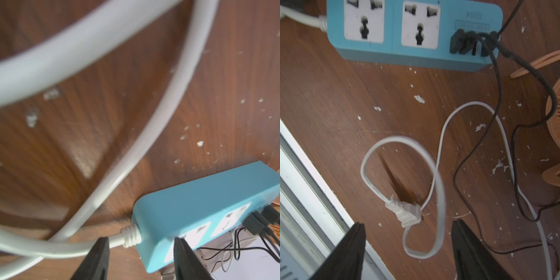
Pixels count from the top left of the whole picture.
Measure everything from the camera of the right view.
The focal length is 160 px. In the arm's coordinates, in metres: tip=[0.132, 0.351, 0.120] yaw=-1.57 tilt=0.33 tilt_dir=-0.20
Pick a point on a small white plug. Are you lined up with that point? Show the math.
Small white plug: at (405, 214)
Where the gripper would land: (394, 173)
Offset right in the image ≈ 0.012 m
Offset up in the image ≈ -0.042 m
Image right, in the arm's axes = (cos(yaw), sin(yaw)) = (cos(-1.57), sin(-1.57)) = (0.001, -1.000)
Image up, in the arm's axes = (-sin(yaw), cos(yaw)) = (1.000, 0.001)
Move = offset right * image right + offset up * image up = 0.012 * (0.001, -1.000) + (-0.042) * (1.000, 0.001) = (-0.042, -0.012) m
New position = tip + move = (0.132, 0.351) + (-0.042, -0.012) = (0.090, 0.339) m
Length of the move = sqrt((-0.042)^2 + (-0.012)^2) = 0.044 m
Lined up (within 0.02 m)? 0.044 >= 0.02, so no
